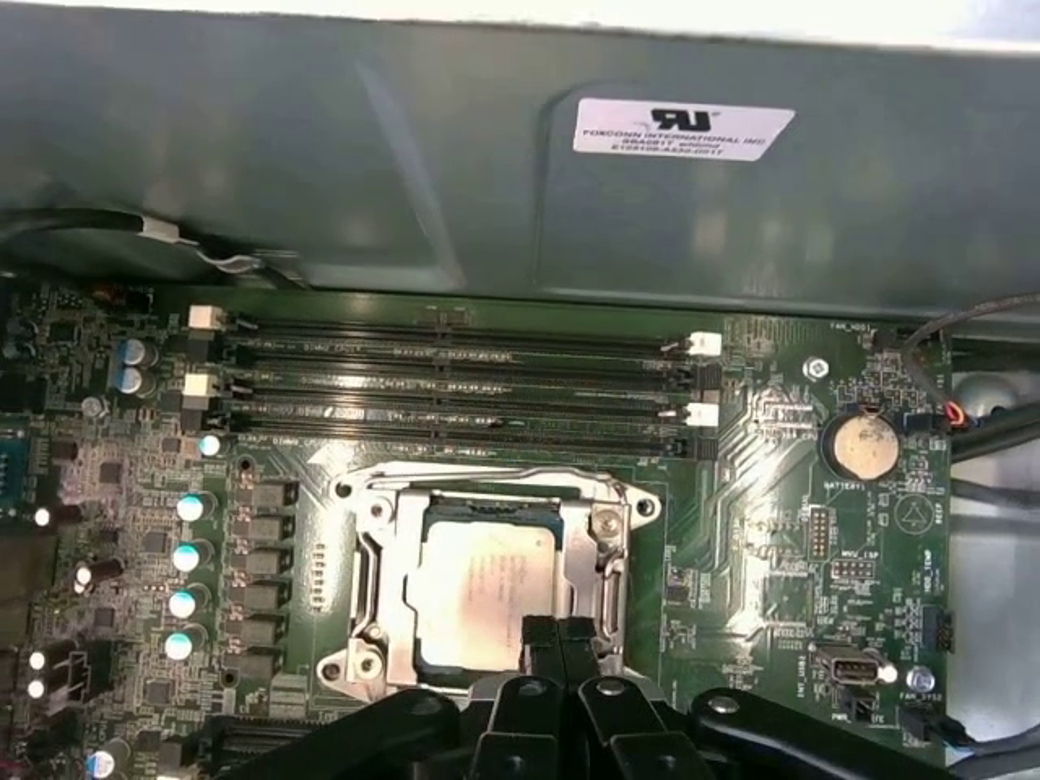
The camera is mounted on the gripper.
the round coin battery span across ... 23mm.
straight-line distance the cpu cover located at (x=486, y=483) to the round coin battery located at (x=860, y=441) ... 115mm.
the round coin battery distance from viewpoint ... 196mm.
